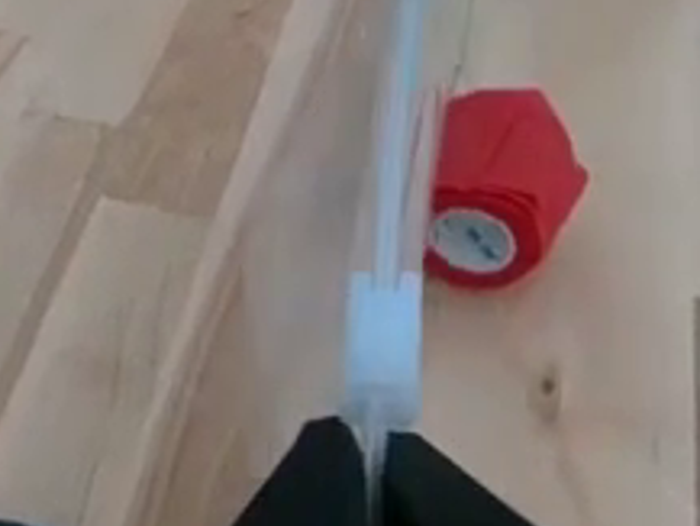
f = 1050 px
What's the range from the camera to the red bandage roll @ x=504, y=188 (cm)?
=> approximately 34.2 cm
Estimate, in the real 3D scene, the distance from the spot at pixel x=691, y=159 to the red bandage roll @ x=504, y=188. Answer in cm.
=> approximately 13.1 cm
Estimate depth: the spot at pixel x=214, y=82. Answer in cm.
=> approximately 42.8 cm
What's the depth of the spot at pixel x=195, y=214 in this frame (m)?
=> approximately 0.385 m
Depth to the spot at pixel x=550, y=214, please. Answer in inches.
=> approximately 14.0 in
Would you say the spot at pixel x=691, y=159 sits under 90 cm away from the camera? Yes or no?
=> yes
